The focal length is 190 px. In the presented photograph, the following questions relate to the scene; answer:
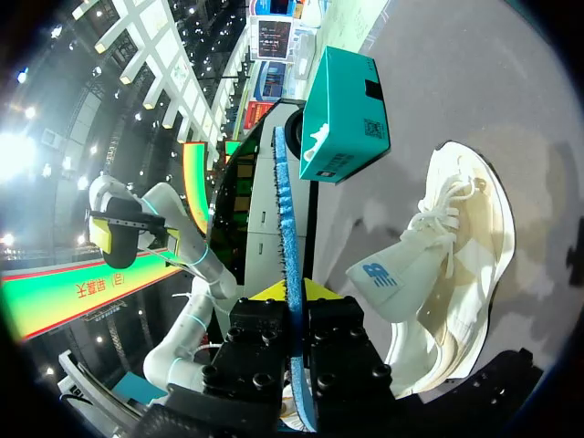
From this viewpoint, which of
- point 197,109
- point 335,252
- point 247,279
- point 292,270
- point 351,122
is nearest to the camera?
point 292,270

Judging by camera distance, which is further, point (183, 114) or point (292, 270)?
point (183, 114)

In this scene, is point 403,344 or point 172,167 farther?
point 172,167

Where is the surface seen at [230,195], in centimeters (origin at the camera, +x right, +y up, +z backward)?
(-87.9, 20.2, -257.3)

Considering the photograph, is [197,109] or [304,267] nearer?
[304,267]

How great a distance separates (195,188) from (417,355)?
679.1 cm

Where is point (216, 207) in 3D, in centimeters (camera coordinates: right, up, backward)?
(-107.6, 3.9, -254.8)

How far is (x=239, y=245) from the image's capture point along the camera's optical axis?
8.409ft

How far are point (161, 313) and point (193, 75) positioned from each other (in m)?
8.855

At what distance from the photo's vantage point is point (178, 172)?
593.8cm

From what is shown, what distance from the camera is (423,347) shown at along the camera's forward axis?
5.58 inches

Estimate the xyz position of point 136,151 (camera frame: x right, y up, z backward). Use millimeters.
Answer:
(-4579, 1697, -4047)

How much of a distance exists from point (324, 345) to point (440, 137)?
0.302m

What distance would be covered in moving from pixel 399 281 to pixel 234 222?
2.611 m

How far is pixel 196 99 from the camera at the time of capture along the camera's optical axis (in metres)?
5.995

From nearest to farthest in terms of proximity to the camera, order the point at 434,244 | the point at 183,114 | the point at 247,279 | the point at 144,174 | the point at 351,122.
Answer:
the point at 434,244 → the point at 351,122 → the point at 247,279 → the point at 144,174 → the point at 183,114

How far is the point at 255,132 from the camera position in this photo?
2.636 metres

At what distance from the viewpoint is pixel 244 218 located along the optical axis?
258.5cm

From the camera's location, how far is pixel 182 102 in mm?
5252

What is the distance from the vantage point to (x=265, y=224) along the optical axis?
254.2 centimetres

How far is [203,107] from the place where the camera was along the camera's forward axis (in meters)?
6.123

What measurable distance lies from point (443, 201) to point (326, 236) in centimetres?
65.7

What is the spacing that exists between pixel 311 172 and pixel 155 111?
6.572m
